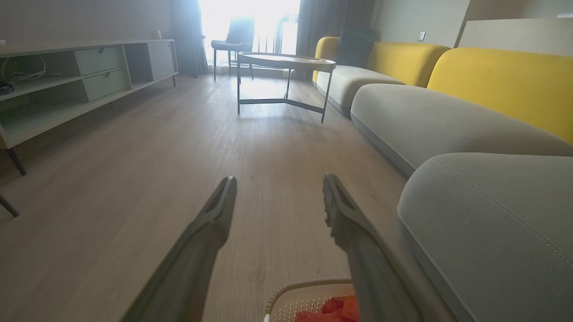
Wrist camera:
**i need the depth for the spot at pixel (324, 167)
1. 25.5 in
2. 43.4 in**
2. 43.4 in

**Which sits closer to the camera, the spot at pixel (469, 212) or the spot at pixel (109, 188), in this frame?
1. the spot at pixel (109, 188)
2. the spot at pixel (469, 212)**
2. the spot at pixel (469, 212)

**depth from camera for the spot at pixel (364, 14)
1. 121.8 in
2. 83.7 in**
1. 121.8 in

**Of the spot at pixel (463, 120) and the spot at pixel (110, 147), which one is farther from the camera?
1. the spot at pixel (463, 120)
2. the spot at pixel (110, 147)**
2. the spot at pixel (110, 147)

**Give me the range from the camera to the spot at pixel (288, 260).
1. 37.6 in
2. 17.2 in
3. 25.4 in
4. 55.6 in**
3. 25.4 in

